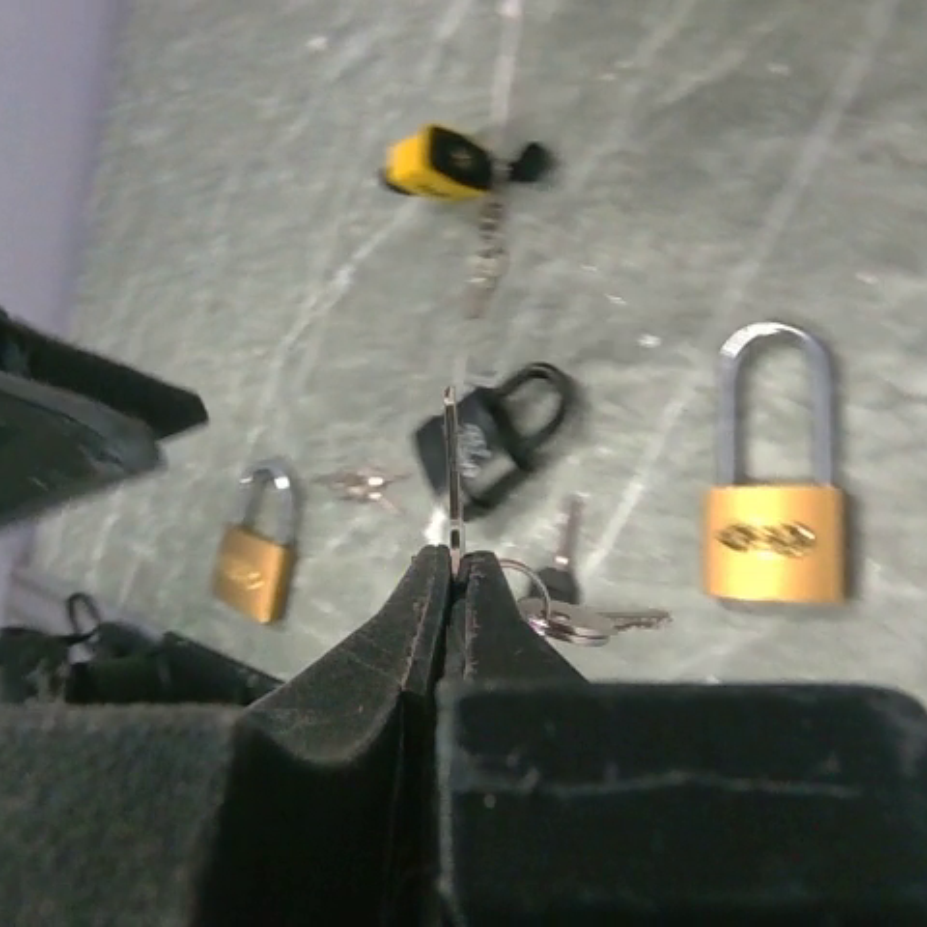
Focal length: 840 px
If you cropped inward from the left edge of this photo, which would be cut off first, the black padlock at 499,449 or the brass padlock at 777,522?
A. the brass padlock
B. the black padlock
B
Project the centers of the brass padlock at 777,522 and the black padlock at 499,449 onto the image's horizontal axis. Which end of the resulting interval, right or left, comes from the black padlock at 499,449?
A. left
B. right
A
